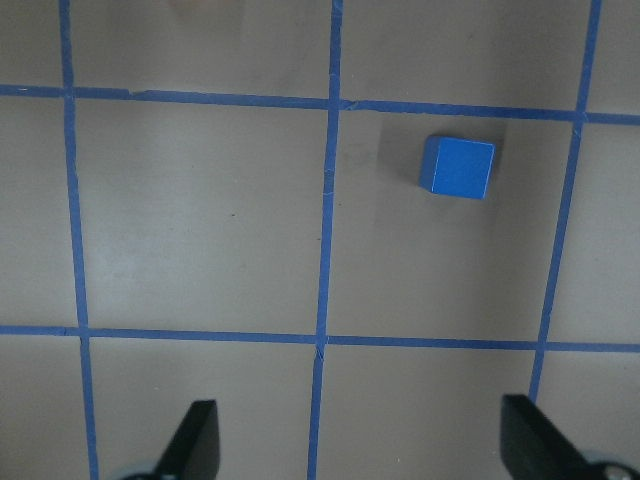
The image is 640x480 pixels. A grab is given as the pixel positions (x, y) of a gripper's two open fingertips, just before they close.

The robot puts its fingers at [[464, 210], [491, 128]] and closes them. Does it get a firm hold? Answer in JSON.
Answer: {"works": true}

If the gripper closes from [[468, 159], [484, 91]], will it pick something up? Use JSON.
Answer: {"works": false, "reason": "finger_hits_object"}

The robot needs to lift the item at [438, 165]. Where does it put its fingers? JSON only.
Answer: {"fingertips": [[453, 199], [466, 133]]}

